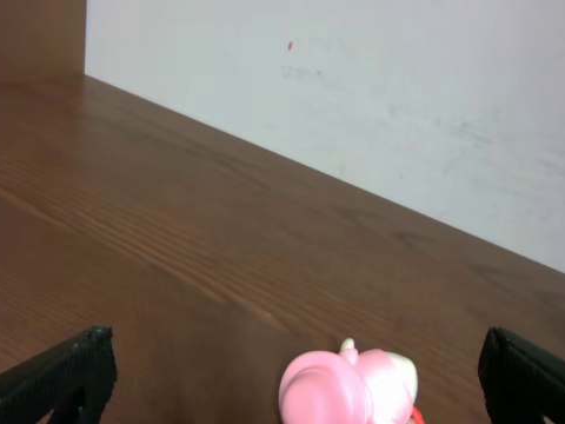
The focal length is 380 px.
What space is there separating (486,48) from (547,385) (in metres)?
0.542

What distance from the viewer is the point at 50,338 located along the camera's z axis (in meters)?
0.267

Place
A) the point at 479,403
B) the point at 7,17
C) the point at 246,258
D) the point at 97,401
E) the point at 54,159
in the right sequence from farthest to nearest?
the point at 7,17 → the point at 54,159 → the point at 246,258 → the point at 479,403 → the point at 97,401

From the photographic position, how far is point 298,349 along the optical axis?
31.9 cm

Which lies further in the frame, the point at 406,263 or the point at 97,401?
the point at 406,263

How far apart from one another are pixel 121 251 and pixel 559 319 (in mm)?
522

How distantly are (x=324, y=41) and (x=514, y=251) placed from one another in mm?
440

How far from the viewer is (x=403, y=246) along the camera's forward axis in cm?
51.3

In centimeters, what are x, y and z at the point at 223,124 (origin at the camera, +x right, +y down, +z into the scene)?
(-10.2, -15.2, 66.5)

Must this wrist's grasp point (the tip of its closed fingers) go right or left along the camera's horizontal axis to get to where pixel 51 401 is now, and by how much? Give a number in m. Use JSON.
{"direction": "left", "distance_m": 0.047}

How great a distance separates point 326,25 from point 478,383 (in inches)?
19.13

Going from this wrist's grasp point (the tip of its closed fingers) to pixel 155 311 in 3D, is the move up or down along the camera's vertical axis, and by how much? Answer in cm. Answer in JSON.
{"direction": "down", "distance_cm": 4.7}

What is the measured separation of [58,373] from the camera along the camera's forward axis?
0.253 ft

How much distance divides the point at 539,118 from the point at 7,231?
63.2cm

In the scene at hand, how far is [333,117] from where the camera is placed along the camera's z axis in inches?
23.55

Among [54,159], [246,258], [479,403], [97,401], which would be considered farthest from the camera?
[54,159]

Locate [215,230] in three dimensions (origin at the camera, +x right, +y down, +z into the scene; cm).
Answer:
(-7.4, 2.0, 42.7)

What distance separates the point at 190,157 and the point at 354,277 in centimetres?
29.1

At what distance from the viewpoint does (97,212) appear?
0.395 metres

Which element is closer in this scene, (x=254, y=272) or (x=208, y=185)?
(x=254, y=272)

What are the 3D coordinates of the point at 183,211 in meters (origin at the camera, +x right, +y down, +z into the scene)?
(-0.113, -0.001, 0.438)

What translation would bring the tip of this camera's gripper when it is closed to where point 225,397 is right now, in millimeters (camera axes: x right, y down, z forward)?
(-41, 96, 172)

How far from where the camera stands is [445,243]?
55.4cm

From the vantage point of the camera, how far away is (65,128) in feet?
1.702

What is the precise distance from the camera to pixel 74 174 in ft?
1.433

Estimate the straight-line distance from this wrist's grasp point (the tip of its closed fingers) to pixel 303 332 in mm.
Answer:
254

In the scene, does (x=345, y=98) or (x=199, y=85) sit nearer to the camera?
(x=345, y=98)
